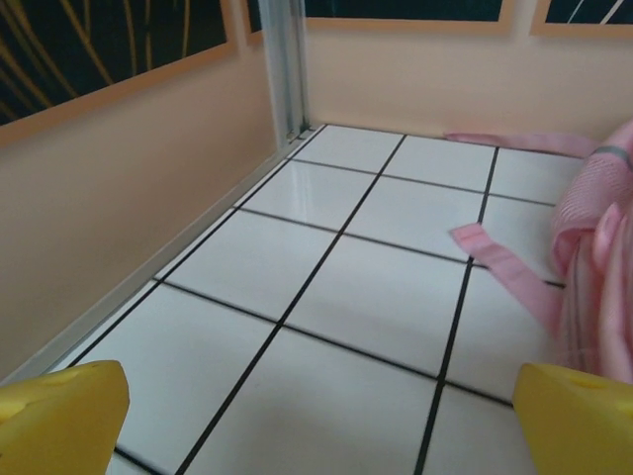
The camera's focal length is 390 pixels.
**Question:** How far away does point (566,327) sit from the point where this was shot?
**Answer:** I'd say 196 millimeters.

**Question:** How far does the camera sit from point (106,149)?
**Answer:** Its depth is about 299 millimeters.

**Question:** How much distance separates the camera from point (292,150)?
**Answer:** 478 millimeters, roughly.

